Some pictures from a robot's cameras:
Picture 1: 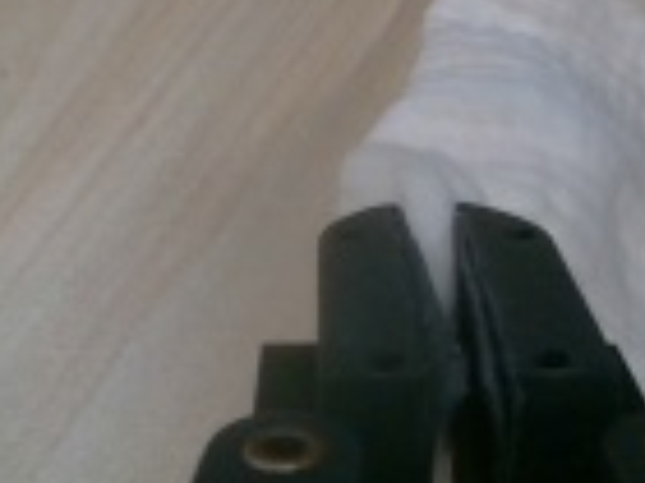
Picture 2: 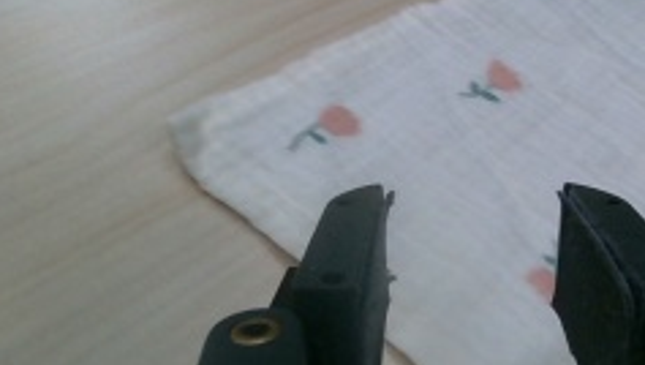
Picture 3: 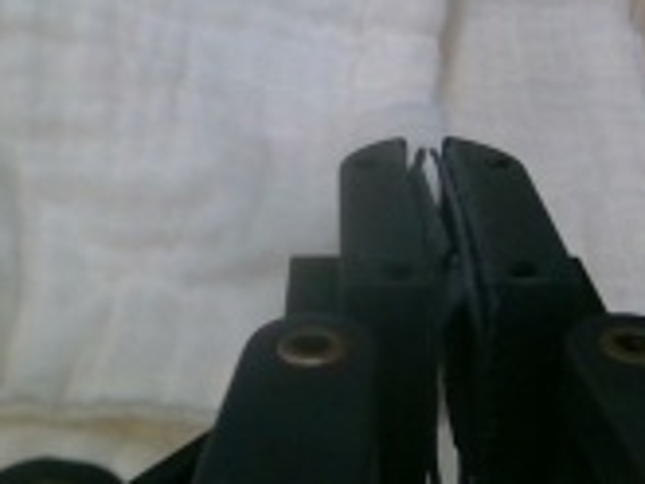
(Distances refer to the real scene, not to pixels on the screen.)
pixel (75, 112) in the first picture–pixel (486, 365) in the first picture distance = 4 inches.
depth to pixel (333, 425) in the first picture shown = 3 inches.
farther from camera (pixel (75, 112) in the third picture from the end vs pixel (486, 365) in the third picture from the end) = Pixel (75, 112) in the third picture from the end.
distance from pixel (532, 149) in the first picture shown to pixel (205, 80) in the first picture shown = 2 inches.
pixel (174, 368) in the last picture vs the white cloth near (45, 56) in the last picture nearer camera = Pixel (174, 368) in the last picture.
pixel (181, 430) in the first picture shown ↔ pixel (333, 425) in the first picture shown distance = 3 inches.
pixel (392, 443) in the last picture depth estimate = 3 inches.
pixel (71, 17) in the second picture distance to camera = 10 inches.
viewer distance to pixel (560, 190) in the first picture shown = 5 inches.
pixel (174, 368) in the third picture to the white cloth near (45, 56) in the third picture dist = 2 inches.
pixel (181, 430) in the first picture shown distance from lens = 5 inches.
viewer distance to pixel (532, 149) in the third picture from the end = 6 inches.
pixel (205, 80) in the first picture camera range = 7 inches.
